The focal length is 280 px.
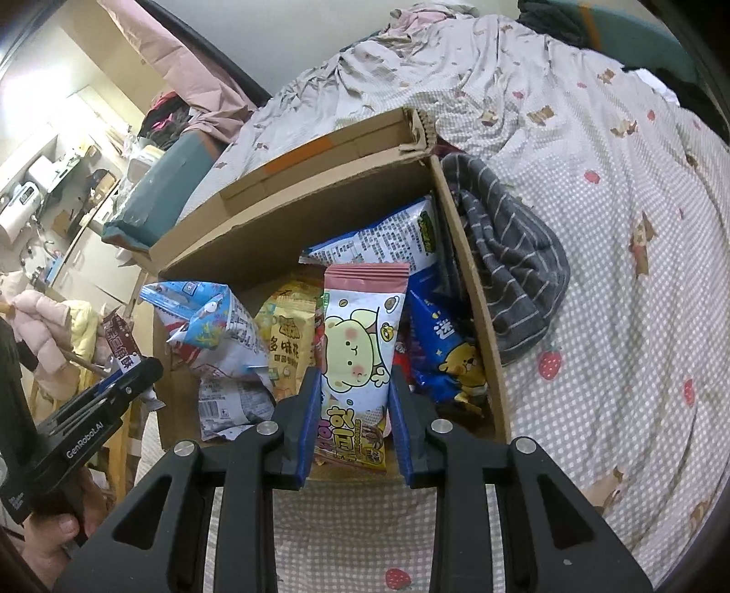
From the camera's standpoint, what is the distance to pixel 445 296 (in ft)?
0.640

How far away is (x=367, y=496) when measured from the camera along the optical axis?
18.5 cm

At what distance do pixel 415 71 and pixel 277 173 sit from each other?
23.24 inches

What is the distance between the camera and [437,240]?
189 millimetres

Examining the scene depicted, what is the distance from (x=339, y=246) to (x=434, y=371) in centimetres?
10.6

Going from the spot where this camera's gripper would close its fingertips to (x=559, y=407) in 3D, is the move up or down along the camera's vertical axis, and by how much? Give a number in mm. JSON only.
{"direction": "down", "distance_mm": 40}

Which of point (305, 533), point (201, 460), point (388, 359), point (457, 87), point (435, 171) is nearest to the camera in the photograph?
point (201, 460)

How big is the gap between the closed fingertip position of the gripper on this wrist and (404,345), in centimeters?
7.8

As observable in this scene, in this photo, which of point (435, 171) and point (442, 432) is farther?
point (435, 171)

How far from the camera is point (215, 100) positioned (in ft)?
2.314

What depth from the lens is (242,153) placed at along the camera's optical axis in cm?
66.3

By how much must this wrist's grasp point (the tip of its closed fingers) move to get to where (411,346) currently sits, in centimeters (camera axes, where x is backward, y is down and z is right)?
(-5.5, -0.8, 3.7)

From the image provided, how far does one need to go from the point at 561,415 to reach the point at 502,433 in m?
0.087

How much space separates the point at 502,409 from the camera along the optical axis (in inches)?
4.60

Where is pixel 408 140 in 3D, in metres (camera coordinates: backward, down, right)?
(-0.296, -0.197, 0.066)

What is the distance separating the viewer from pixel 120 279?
6.425ft

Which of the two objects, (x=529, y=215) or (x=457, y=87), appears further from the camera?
(x=457, y=87)

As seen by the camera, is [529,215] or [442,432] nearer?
[442,432]

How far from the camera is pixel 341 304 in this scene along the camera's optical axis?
0.110 meters

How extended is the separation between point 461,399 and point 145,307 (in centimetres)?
241.7

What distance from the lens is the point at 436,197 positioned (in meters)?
0.182

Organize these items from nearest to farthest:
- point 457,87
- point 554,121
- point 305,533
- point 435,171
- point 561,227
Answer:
1. point 435,171
2. point 305,533
3. point 561,227
4. point 554,121
5. point 457,87

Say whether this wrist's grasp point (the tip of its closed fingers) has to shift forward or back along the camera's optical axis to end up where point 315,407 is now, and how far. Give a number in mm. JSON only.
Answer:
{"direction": "back", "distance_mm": 34}

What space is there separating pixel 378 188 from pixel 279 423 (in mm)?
161

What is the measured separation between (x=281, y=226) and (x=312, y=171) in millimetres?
169

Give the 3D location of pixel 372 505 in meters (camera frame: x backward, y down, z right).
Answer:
(-0.180, 0.159, 0.015)

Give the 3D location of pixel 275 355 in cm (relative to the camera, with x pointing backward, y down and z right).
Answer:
(-18.6, 3.6, -5.4)
